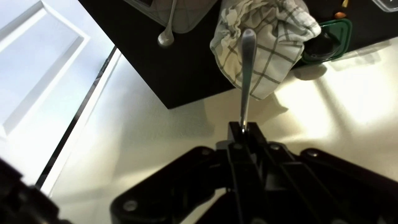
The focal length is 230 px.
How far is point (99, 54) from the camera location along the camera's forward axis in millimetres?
1077

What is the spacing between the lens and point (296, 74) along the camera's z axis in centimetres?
50.9

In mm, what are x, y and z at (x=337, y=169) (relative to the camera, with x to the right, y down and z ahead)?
(65, 27, 108)

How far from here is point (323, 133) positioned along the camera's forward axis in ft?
1.310

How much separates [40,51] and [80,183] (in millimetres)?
570

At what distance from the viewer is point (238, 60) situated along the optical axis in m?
0.368

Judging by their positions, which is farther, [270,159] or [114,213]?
[270,159]

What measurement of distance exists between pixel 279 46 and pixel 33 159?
0.769m

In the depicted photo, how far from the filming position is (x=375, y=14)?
1.382ft

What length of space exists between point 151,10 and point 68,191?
1.691ft

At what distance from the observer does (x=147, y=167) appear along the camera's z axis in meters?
0.536

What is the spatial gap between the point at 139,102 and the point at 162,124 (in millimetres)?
168

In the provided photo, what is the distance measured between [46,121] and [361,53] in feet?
3.004

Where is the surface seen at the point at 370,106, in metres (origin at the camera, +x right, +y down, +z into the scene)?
(0.294, -0.011, 0.394)

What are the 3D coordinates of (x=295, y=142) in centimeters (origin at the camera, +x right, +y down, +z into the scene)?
(17.1, 5.4, 41.2)

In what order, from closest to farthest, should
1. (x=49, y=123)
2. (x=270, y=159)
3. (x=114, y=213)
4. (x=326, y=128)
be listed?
(x=114, y=213), (x=270, y=159), (x=326, y=128), (x=49, y=123)

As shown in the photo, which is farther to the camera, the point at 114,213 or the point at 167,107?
the point at 167,107

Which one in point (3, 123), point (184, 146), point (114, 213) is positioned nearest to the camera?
point (114, 213)

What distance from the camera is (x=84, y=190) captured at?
58.5cm

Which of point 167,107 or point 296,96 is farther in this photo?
point 167,107

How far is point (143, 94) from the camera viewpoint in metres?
0.746

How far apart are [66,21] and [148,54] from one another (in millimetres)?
770

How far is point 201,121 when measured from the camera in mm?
550
